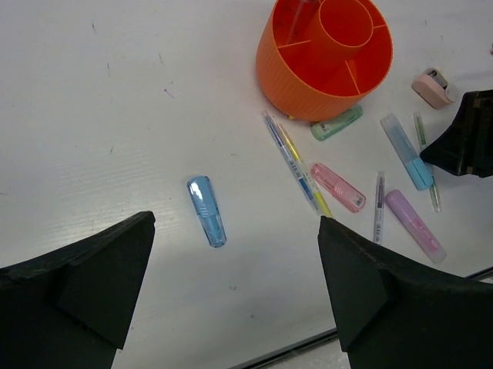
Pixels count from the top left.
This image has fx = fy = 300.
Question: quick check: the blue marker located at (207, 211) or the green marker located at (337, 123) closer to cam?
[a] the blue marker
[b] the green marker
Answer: a

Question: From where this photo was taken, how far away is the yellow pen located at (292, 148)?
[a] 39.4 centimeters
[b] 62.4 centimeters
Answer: a

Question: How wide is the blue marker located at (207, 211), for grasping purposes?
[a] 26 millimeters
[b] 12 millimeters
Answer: a

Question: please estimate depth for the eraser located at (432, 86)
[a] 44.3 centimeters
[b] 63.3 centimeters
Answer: a

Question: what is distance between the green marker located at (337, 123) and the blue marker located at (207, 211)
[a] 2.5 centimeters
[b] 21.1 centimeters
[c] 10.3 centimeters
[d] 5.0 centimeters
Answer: b

